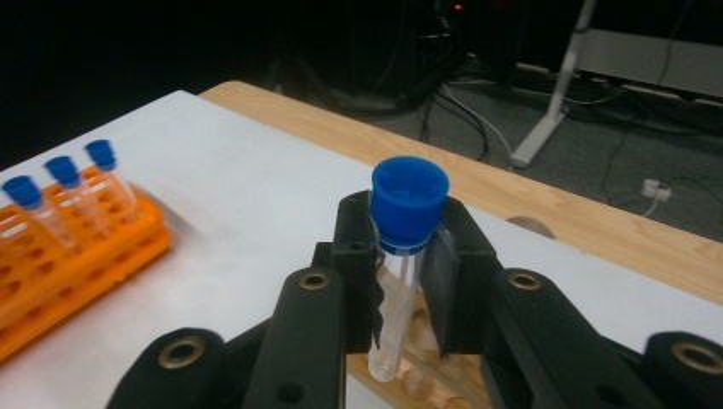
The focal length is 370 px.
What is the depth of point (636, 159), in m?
1.394
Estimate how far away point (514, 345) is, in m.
0.060
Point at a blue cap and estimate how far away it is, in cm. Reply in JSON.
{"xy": [62, 166], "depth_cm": 25.1}
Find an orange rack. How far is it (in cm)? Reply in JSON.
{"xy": [53, 280], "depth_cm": 26.4}
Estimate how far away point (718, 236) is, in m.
1.116
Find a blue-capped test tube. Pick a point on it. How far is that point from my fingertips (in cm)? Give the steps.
Where the fingertips would meet: at (390, 225), depth: about 11.2 cm
Blue-capped test tube: at (79, 198), depth: about 26.7 cm
Forward = object depth - fingertip depth = 26.7 - 11.2 = 15.5 cm
Right of the fingertips: about -21.3 cm
Down from the fingertips: about -1.0 cm
Straight-line distance = sqrt(forward^2 + right^2 + down^2) = sqrt(15.5^2 + (-21.3)^2 + (-1.0)^2) = 26.4 cm
